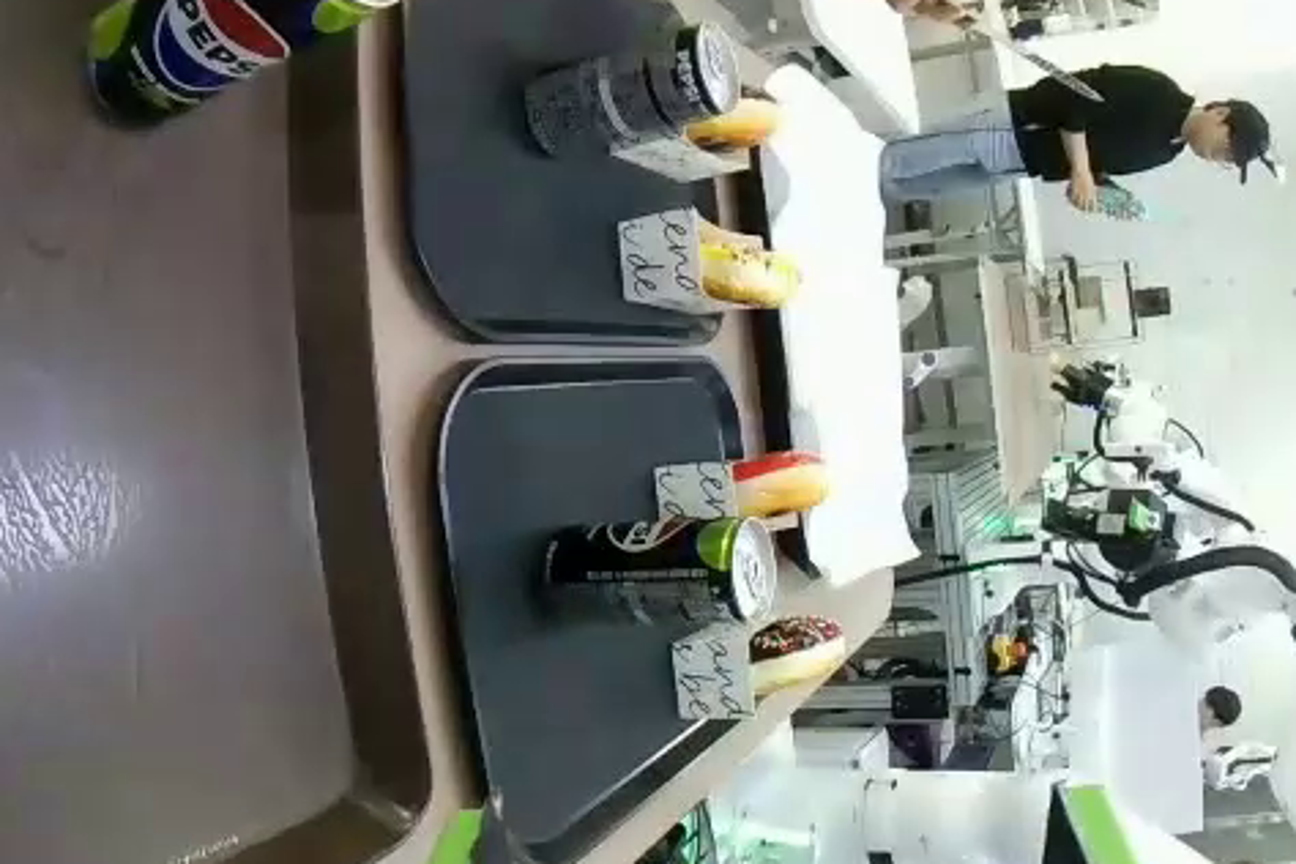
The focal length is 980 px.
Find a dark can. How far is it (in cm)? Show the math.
Location: (660, 572)
Endpoints: (545, 578), (774, 570)
Size in pixels = sqrt((774 - 545)^2 + (578 - 570)^2) = 229 px
True size ≈ 12.0 cm
Distance from the camera = focal length * true size / size in pixels = 980 * 12.0 / 229 = 51.4 cm
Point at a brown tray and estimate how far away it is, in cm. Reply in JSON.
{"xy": [154, 695], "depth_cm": 28.0}
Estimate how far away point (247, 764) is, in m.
0.315
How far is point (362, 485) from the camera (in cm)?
36.2
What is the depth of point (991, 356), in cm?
219.5
